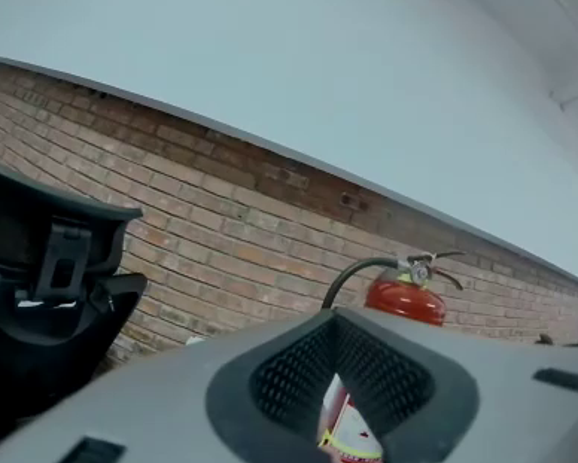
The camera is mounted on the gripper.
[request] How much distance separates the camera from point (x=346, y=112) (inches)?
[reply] 26.0 in
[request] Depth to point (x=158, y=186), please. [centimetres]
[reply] 75.2 cm
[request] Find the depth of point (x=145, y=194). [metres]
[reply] 0.748 m
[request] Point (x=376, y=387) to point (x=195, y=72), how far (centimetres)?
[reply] 85.5 cm
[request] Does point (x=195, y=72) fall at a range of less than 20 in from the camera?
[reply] no
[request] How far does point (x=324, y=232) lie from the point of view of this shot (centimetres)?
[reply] 80.9 cm
